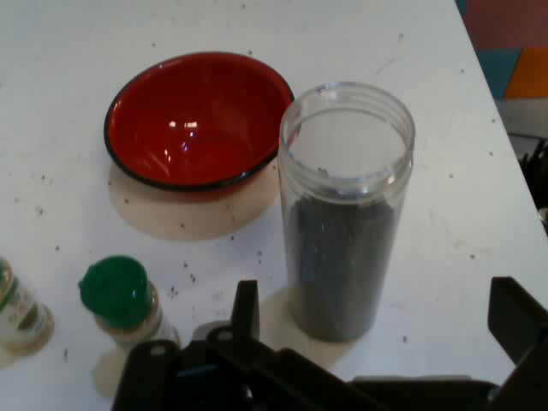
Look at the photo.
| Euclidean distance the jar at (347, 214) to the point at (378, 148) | 4 centimeters |
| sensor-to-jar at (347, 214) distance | 23 centimeters |
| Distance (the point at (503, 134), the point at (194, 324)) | 31 centimeters |
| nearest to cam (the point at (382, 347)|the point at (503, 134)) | The point at (382, 347) |
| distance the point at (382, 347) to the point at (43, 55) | 47 centimeters |
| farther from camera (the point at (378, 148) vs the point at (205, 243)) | The point at (205, 243) |
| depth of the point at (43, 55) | 57 centimeters |
